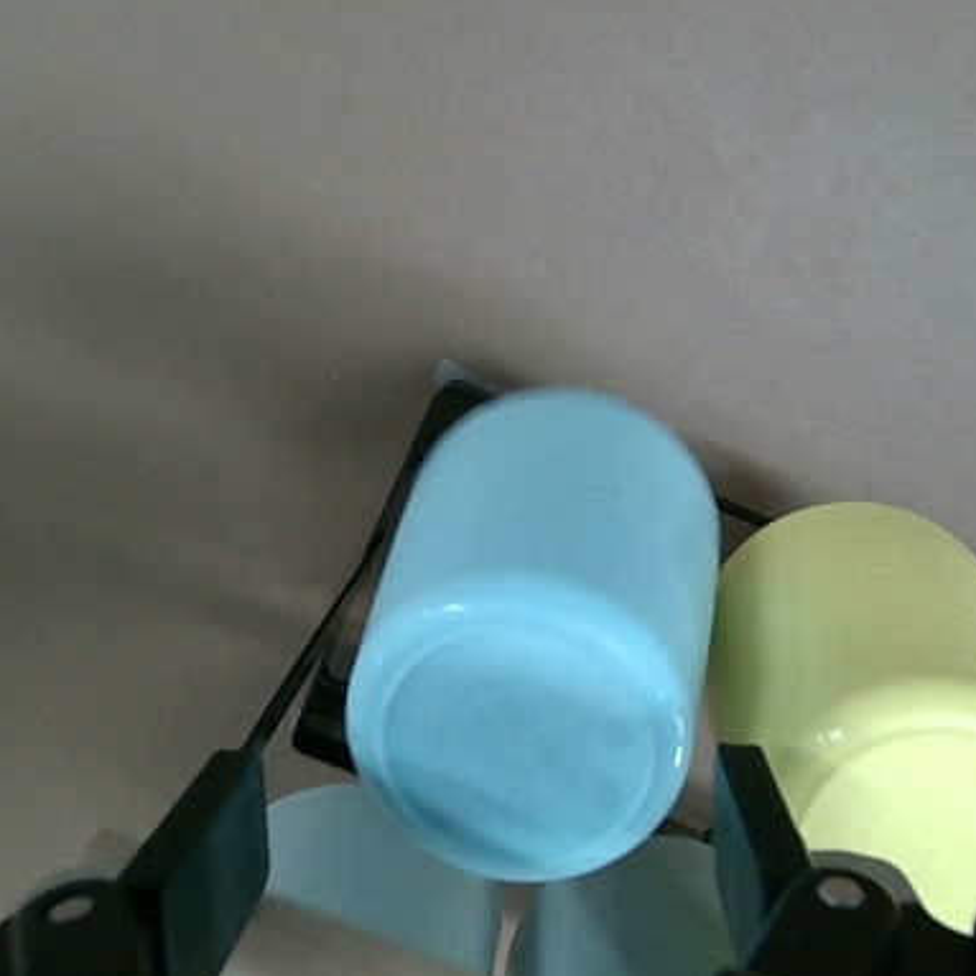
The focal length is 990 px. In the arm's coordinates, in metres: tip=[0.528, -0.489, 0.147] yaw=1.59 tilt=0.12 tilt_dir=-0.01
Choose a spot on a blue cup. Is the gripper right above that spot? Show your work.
Blue cup: at (538, 630)
Where the gripper would land: (492, 773)
Offset right in the picture ≈ 0.009 m
Offset up in the picture ≈ 0.027 m
Picture right, in the arm's axes = (cos(yaw), sin(yaw)) = (cos(1.59), sin(1.59)) = (-0.019, 1.000)
Picture up, in the arm's axes = (-sin(yaw), cos(yaw)) = (-1.000, -0.019)
Move = offset right × picture right + offset up × picture up = 0.009 × (-0.019, 1.000) + 0.027 × (-1.000, -0.019) = (-0.027, 0.008) m
Goal = tip + move = (0.528, -0.489) + (-0.027, 0.008) = (0.501, -0.481) m
Distance to move = √((-0.027)² + 0.008²) = 0.028 m
Lined up (within 0.02 m)? 0.028 ≥ 0.02, so no
